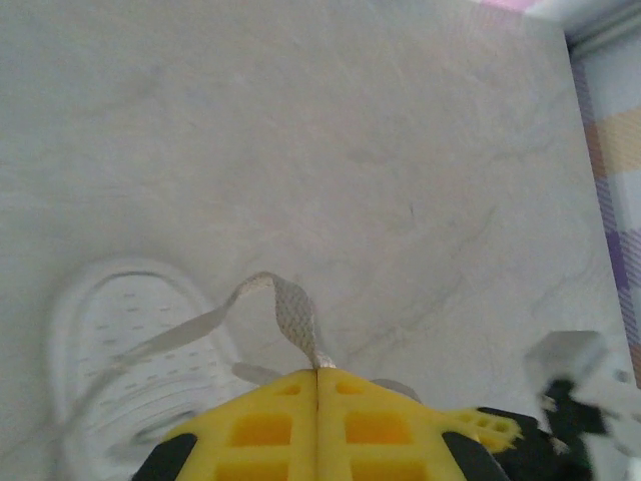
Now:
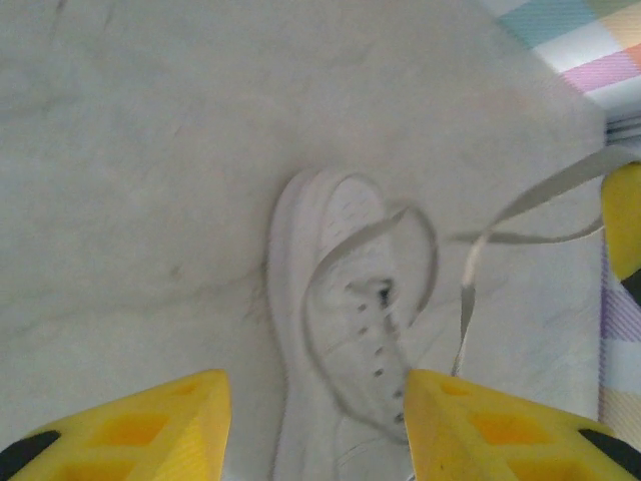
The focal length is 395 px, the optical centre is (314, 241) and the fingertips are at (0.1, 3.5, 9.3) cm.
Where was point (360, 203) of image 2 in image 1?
[130, 313]
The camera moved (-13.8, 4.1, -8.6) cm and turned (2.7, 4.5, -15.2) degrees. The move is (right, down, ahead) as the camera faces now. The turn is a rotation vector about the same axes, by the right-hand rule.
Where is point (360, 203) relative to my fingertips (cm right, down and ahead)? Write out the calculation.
Match in image 1: (130, 313)
Lens distortion: small
Without the rotation = (130, 313) rotated by (-2.7, -4.5, 15.2) degrees = (74, 278)
Parallax in x = 74 - 360 = -286 px
Pixels from centre = 74 - 314 = -240 px
Depth = (focal length * move right - pixels from centre * move ahead) / parallax = (395 * (-13.8) - (-240) * (-8.6)) / (-286) = (-5451 - 2064) / (-286) = -7515 / (-286) = 26.3 cm
Right of the camera = (x - centre x) * depth / focal length = (360 - 314) * 26.3 / 395 = 3.1 cm
Down from the camera = (y - centre y) * depth / focal length = (203 - 241) * 26.3 / 395 = -2.5 cm
Offset = (right, down, depth) - fingertips = (3.1, -2.5, 26.3) - (0.1, 3.5, 9.3) = (3.0, -6.0, 17.0) cm
Is that point where the fingertips would close? no
